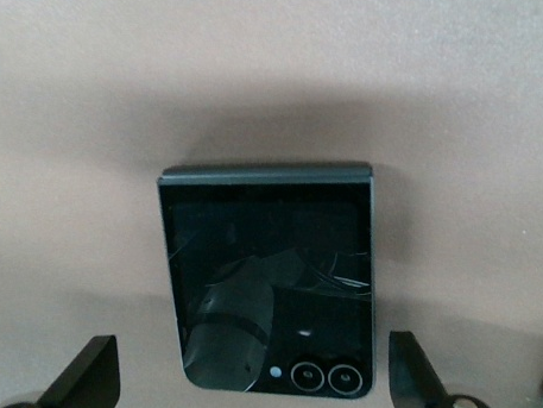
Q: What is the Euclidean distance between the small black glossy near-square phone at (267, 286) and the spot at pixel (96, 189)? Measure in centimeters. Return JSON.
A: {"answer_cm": 7.4}
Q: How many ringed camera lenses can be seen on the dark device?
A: There are two ringed camera lenses.
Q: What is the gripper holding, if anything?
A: Nothing; its fingers are open.
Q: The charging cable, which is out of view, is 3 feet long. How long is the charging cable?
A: 3 feet
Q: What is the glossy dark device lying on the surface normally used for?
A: It is normally used for making calls, sending messages and running apps.
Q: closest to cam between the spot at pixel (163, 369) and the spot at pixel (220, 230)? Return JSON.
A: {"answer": "spot at pixel (220, 230)"}
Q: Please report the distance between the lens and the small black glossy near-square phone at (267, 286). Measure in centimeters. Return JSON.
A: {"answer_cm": 15.8}
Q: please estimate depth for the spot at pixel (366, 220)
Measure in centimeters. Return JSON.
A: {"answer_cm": 14.4}
